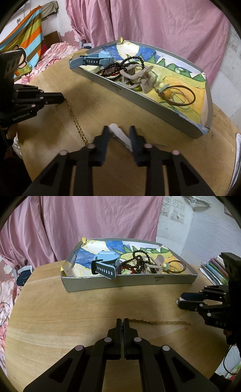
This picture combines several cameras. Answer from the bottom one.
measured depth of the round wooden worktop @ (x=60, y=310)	5.2 inches
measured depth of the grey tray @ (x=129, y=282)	6.8 inches
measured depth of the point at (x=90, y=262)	8.9 inches
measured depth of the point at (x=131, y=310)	5.9 inches
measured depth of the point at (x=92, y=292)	6.5 inches
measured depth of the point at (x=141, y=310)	5.9 inches
